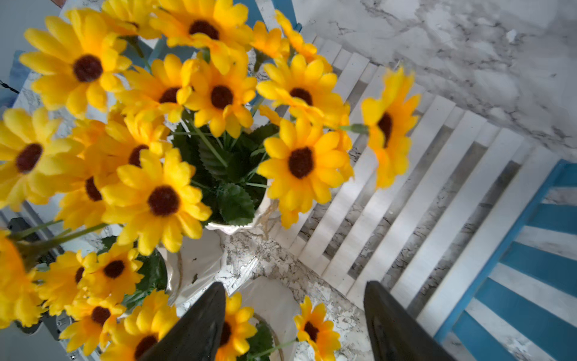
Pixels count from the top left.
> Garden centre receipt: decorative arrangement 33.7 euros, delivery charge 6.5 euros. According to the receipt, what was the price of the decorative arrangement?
The decorative arrangement was priced at 33.7 euros.
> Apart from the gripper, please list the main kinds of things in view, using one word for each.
Flowers, leaves, pots, slats
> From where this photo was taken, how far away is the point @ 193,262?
about 8.3 inches
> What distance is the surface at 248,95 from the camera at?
about 3.9 inches
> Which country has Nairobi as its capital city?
Nairobi is the capital city of Kenya.
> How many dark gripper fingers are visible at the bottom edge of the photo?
Two dark gripper fingers are visible at the bottom edge.
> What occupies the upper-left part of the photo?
The upper-left part is occupied by a cluster of yellow flowers with dark brown centres.
